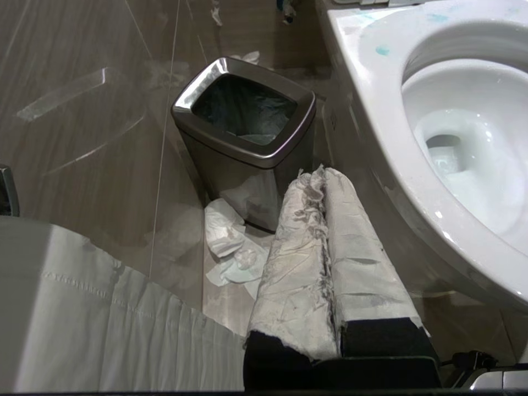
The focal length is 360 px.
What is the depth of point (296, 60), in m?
1.062
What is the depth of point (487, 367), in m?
0.489
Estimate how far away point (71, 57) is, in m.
0.350
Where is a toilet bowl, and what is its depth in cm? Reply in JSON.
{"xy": [480, 109], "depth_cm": 59.9}
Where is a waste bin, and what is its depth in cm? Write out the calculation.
Position in the image: (243, 110)
Edge pixels: (208, 193), (278, 74)
Apparent size = sqrt((278 - 208)^2 + (193 - 74)^2) = 138 px
Physical size: about 29.5 cm
Distance = focal length * physical size / apparent size = 360 * 29.5 / 138 = 77.0 cm
